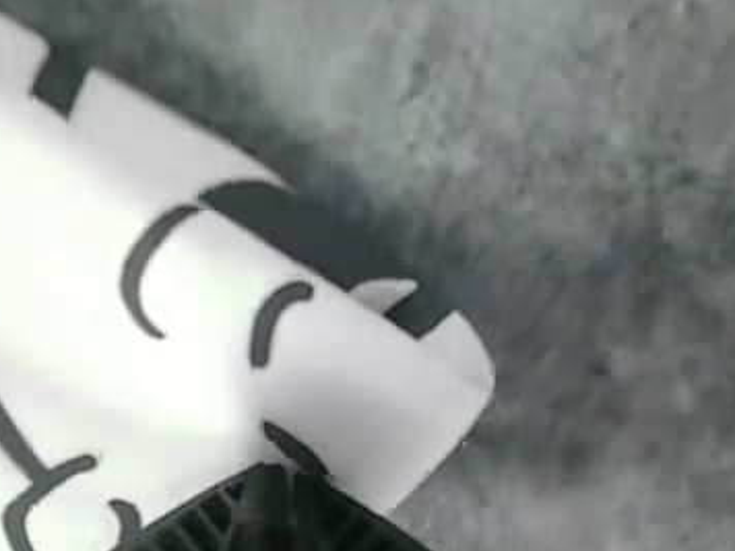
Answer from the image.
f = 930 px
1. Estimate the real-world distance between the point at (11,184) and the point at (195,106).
22 millimeters
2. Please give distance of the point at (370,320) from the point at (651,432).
43 millimeters
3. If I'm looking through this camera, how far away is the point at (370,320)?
109 millimeters
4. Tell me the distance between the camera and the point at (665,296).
116 millimeters
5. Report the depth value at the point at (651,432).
124 millimeters
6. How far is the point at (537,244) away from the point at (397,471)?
34 millimeters
